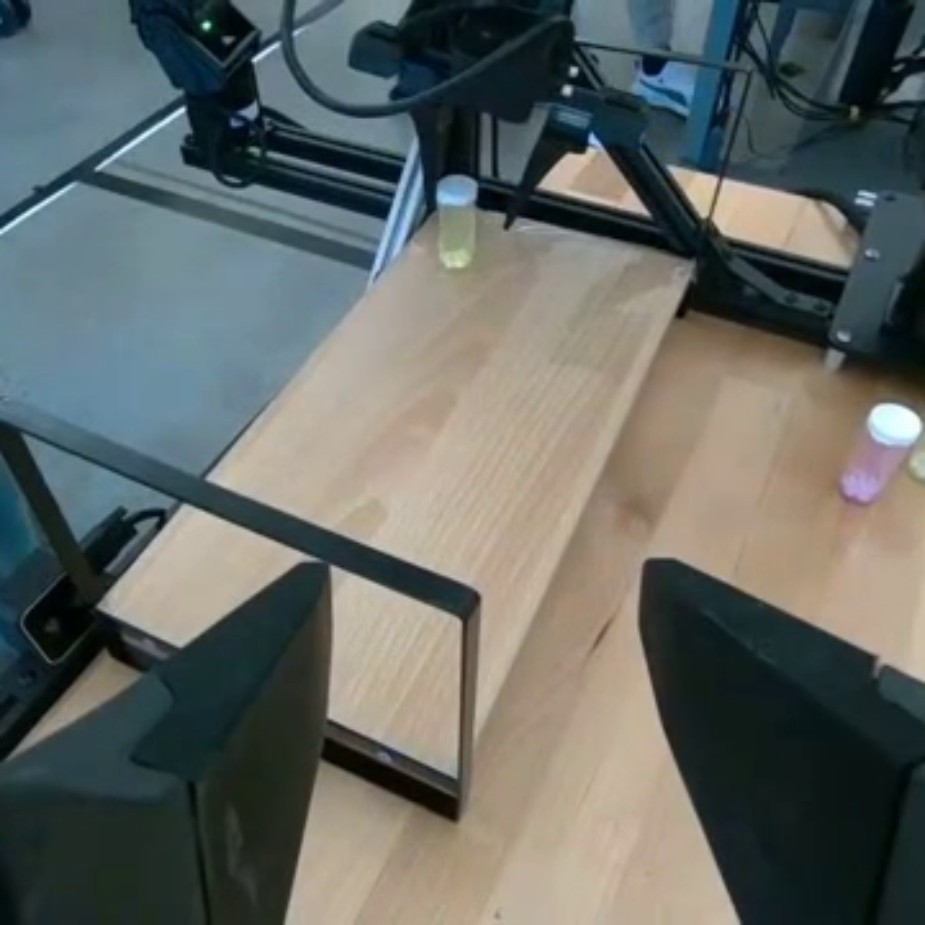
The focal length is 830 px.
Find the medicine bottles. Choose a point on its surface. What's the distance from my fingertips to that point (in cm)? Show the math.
Where the fingertips would meet: at (503, 597), depth ~ 10.9 cm
Medicine bottles: at (461, 219), depth ~ 56.3 cm
Ahead = object depth - fingertip depth = 56.3 - 10.9 = 45.4 cm
Right of the fingertips ~ 1.6 cm
Down from the fingertips ~ -17.9 cm
Straight-line distance = sqrt(ahead**2 + right**2 + down**2) = sqrt(45.4**2 + 1.6**2 + (-17.9)**2) = 48.8 cm
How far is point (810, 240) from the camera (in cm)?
67.8
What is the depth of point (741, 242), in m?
0.65
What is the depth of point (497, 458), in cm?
47.0
